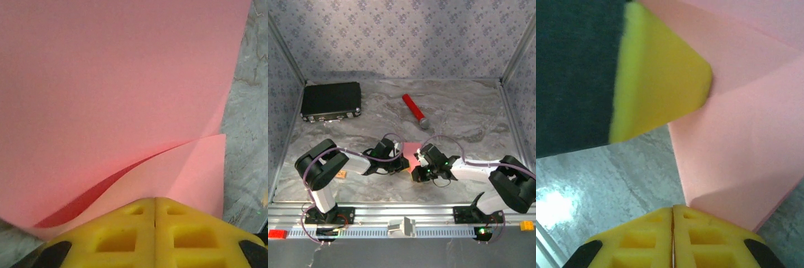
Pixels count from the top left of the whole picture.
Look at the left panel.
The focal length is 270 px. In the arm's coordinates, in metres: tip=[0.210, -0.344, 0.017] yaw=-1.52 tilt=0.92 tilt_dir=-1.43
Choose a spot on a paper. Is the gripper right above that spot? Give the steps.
Paper: pixel (98, 50)
Going straight down, the gripper lands at: (144, 208)
Error right in the picture ~ -0.016 m
Error up in the picture ~ 0.057 m
Picture right, in the arm's axes = (cos(yaw), sin(yaw)) = (cos(-1.52), sin(-1.52)) = (0.051, -0.999)
Picture up, in the arm's axes = (-sin(yaw), cos(yaw)) = (0.999, 0.051)
Move = error right * picture right + error up * picture up = -0.016 * (0.051, -0.999) + 0.057 * (0.999, 0.051) = (0.056, 0.019) m
Goal = tip + move = (0.210, -0.344) + (0.056, 0.019) = (0.266, -0.325) m
Distance to move = sqrt(0.056**2 + 0.019**2) = 0.059 m
Lined up (within 0.02 m)? 0.059 >= 0.02, so no
